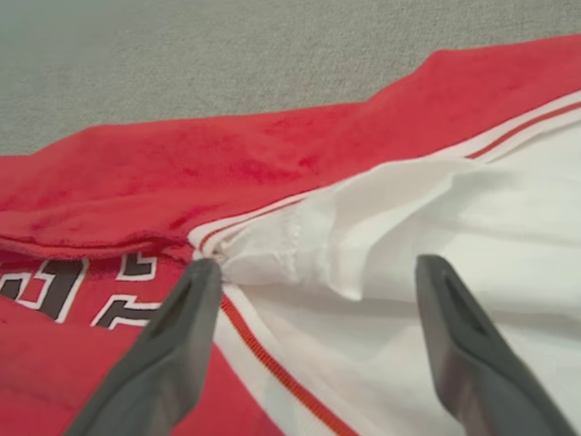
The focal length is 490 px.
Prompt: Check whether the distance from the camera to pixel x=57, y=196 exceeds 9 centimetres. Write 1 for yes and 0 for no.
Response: 1

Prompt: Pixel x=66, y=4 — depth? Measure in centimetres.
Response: 87.9 centimetres

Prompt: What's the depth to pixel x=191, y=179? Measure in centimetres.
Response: 20.0 centimetres

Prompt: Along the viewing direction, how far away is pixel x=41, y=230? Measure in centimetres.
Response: 20.4 centimetres

